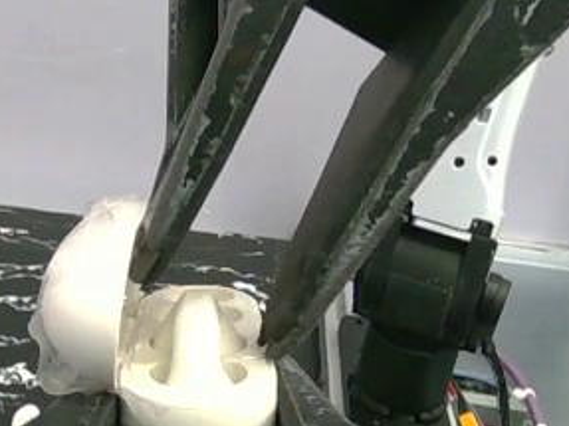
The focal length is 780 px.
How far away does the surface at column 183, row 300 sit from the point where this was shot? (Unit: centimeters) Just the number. 13.0
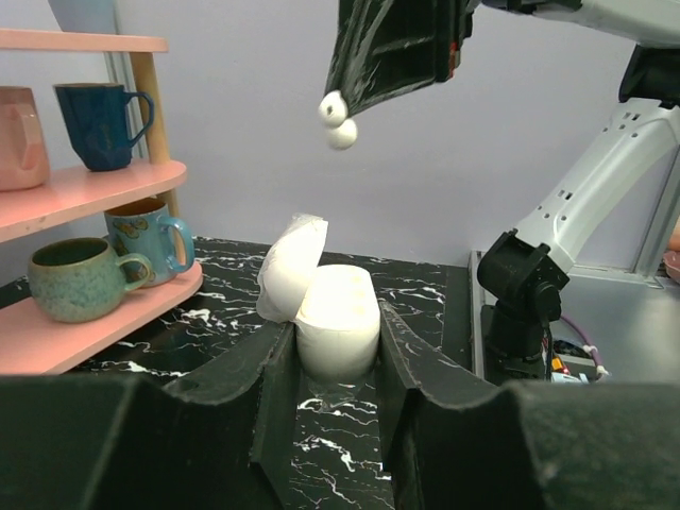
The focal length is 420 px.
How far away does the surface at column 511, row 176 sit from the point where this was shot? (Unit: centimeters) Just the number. 73.4
